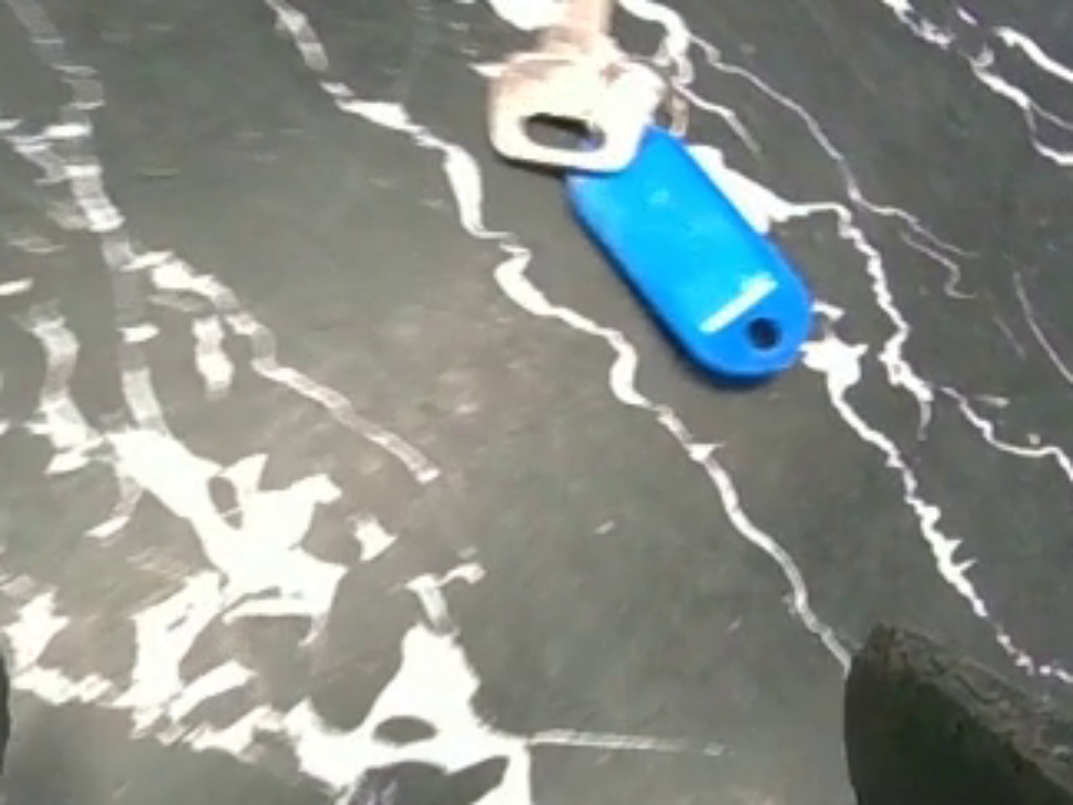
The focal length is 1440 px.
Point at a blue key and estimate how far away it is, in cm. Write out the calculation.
Location: (710, 273)
Edge pixels: (625, 169), (784, 368)
Apparent size = √((784 − 625)² + (368 − 169)²) = 255 px
Real size ≈ 4.1 cm
Distance = focal length × real size ÷ apparent size = 1440 × 4.1 ÷ 255 = 23.2 cm
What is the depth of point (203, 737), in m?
0.207
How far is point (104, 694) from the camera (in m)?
0.206
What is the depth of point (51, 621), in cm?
20.6
